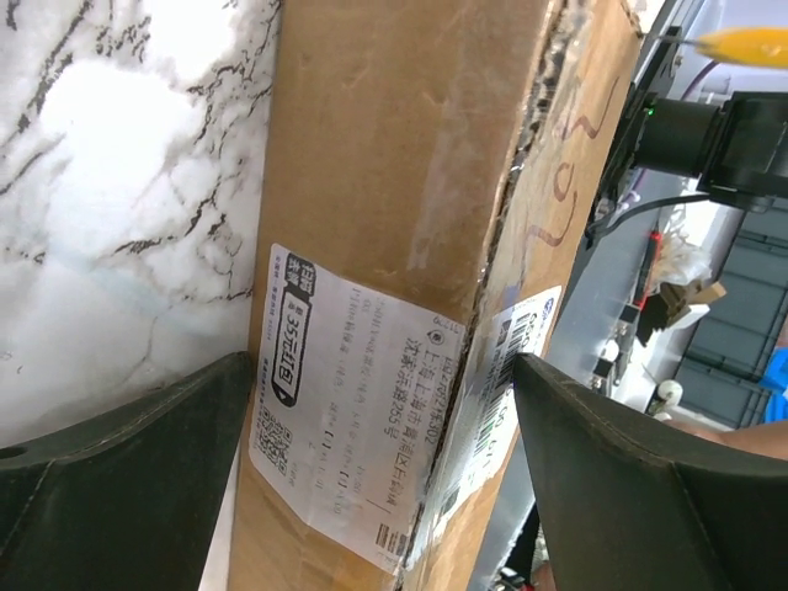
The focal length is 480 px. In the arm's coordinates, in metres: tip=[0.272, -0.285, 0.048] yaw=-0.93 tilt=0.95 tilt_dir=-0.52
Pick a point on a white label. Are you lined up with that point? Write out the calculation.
White label: pixel (360, 362)
Spot straight below the gripper: (376, 362)
Gap right in the image ≈ -0.019 m
Gap up in the image ≈ 0.018 m
Image right, in the arm's axes = (cos(yaw), sin(yaw)) = (cos(-0.93), sin(-0.93)) = (0.598, -0.802)
Image up, in the arm's axes = (-sin(yaw), cos(yaw)) = (0.802, 0.598)
Move = gap right · image right + gap up · image up = -0.019 · (0.598, -0.802) + 0.018 · (0.802, 0.598) = (0.003, 0.026) m
New position = tip + move = (0.272, -0.285) + (0.003, 0.026) = (0.275, -0.259) m
Distance to move = √(0.003² + 0.026²) = 0.026 m
Lined up (within 0.02 m)? 0.026 ≥ 0.02, so no
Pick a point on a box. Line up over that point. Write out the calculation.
Box: pixel (441, 128)
Spot straight below the gripper: (376, 362)
Gap right in the image ≈ -0.002 m
Gap up in the image ≈ 0.073 m
Image right, in the arm's axes = (cos(yaw), sin(yaw)) = (cos(-0.93), sin(-0.93)) = (0.598, -0.802)
Image up, in the arm's axes = (-sin(yaw), cos(yaw)) = (0.802, 0.598)
Move = gap right · image right + gap up · image up = -0.002 · (0.598, -0.802) + 0.073 · (0.802, 0.598) = (0.057, 0.045) m
New position = tip + move = (0.272, -0.285) + (0.057, 0.045) = (0.329, -0.240) m
Distance to move = √(0.057² + 0.045²) = 0.073 m
Lined up before moving (within 0.02 m)? 0.073 ≥ 0.02, so no
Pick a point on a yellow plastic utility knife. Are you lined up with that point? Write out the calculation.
Yellow plastic utility knife: pixel (761, 48)
Spot straight below the gripper: (376, 362)
Gap right in the image ≈ 0.059 m
Gap up in the image ≈ 0.086 m
Image right, in the arm's axes = (cos(yaw), sin(yaw)) = (cos(-0.93), sin(-0.93)) = (0.598, -0.802)
Image up, in the arm's axes = (-sin(yaw), cos(yaw)) = (0.802, 0.598)
Move = gap right · image right + gap up · image up = 0.059 · (0.598, -0.802) + 0.086 · (0.802, 0.598) = (0.104, 0.004) m
New position = tip + move = (0.272, -0.285) + (0.104, 0.004) = (0.376, -0.281) m
Distance to move = √(0.104² + 0.004²) = 0.104 m
Lined up (within 0.02 m)? 0.104 ≥ 0.02, so no
